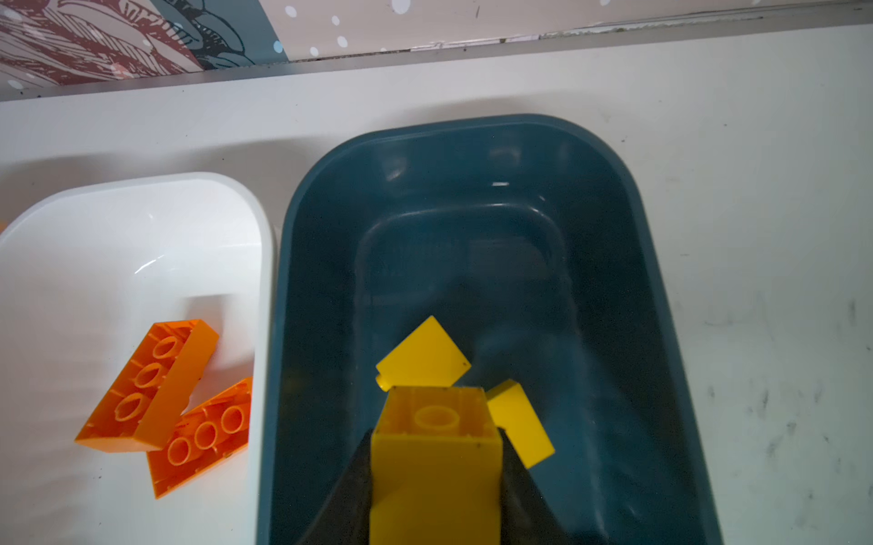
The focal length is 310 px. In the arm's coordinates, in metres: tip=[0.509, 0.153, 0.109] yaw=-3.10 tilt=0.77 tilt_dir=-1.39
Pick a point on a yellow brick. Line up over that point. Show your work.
Yellow brick: pixel (514, 415)
Spot straight below the gripper: (432, 442)
Offset right in the image ≈ 0.031 m
Offset up in the image ≈ 0.001 m
Image right, in the arm's axes = (cos(yaw), sin(yaw)) = (cos(-3.10), sin(-3.10)) = (-0.999, -0.042)
Image up, in the arm's axes = (-sin(yaw), cos(yaw)) = (0.042, -0.999)
Move = offset right × image right + offset up × image up = 0.031 × (-0.999, -0.042) + 0.001 × (0.042, -0.999) = (-0.031, -0.002) m
New position = tip + move = (0.509, 0.153) + (-0.031, -0.002) = (0.478, 0.151) m
Length of the move = √((-0.031)² + (-0.002)²) = 0.031 m
Lined up to begin with (within 0.02 m)? 0.031 ≥ 0.02, so no
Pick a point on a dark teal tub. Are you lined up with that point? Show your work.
Dark teal tub: pixel (474, 222)
Spot straight below the gripper: (432, 442)
Offset right in the image ≈ 0.016 m
Offset up in the image ≈ 0.106 m
Image right, in the arm's axes = (cos(yaw), sin(yaw)) = (cos(-3.10), sin(-3.10)) = (-0.999, -0.042)
Image up, in the arm's axes = (-sin(yaw), cos(yaw)) = (0.042, -0.999)
Move = offset right × image right + offset up × image up = 0.016 × (-0.999, -0.042) + 0.106 × (0.042, -0.999) = (-0.012, -0.107) m
New position = tip + move = (0.509, 0.153) + (-0.012, -0.107) = (0.497, 0.046) m
Length of the move = √((-0.012)² + (-0.107)²) = 0.108 m
Lined up (within 0.02 m)? 0.108 ≥ 0.02, so no
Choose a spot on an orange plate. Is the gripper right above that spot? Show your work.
Orange plate: pixel (210, 434)
Spot straight below the gripper: (432, 442)
Offset right in the image ≈ -0.133 m
Offset up in the image ≈ -0.012 m (as if seen from straight overhead; perspective puts the point's pixel above the landing spot)
Image right, in the arm's axes = (cos(yaw), sin(yaw)) = (cos(-3.10), sin(-3.10)) = (-0.999, -0.042)
Image up, in the arm's axes = (-sin(yaw), cos(yaw)) = (0.042, -0.999)
Move = offset right × image right + offset up × image up = -0.133 × (-0.999, -0.042) + (-0.012) × (0.042, -0.999) = (0.132, 0.018) m
New position = tip + move = (0.509, 0.153) + (0.132, 0.018) = (0.641, 0.171) m
Length of the move = √(0.132² + 0.018²) = 0.133 m
Lined up (within 0.02 m)? 0.133 ≥ 0.02, so no
